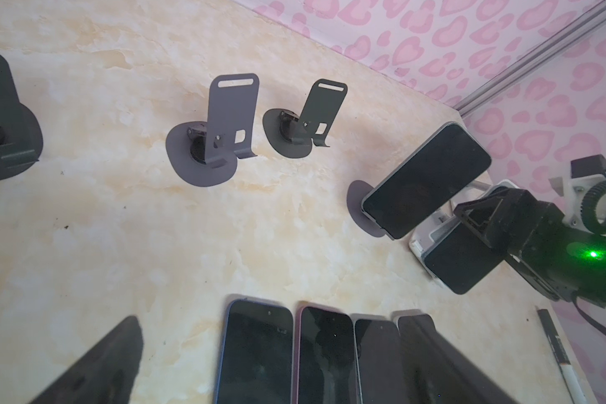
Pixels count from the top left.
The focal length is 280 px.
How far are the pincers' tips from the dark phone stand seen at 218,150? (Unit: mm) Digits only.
210
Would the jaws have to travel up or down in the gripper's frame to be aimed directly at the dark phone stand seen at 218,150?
down
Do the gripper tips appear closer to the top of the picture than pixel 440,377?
yes
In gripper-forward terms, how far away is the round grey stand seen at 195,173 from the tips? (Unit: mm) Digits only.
224
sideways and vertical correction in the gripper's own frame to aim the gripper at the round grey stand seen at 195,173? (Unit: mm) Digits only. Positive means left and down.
[81, 56]
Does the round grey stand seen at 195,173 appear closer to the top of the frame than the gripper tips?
yes
